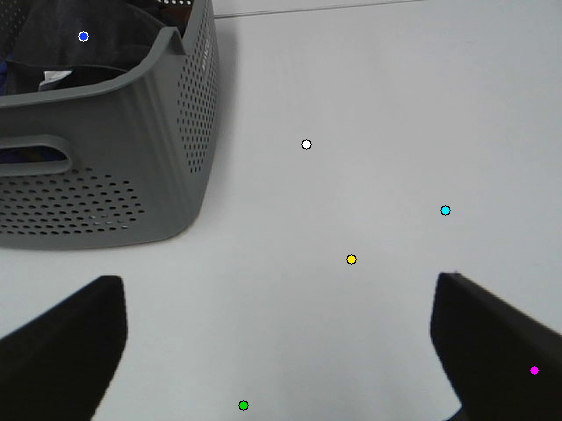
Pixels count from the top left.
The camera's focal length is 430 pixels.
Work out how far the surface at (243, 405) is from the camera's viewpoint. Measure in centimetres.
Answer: 33.1 centimetres
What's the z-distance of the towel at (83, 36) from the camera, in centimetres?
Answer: 49.9 centimetres
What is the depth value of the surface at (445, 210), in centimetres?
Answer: 43.6 centimetres
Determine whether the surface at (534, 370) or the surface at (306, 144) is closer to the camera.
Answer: the surface at (534, 370)
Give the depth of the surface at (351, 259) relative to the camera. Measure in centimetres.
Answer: 40.5 centimetres
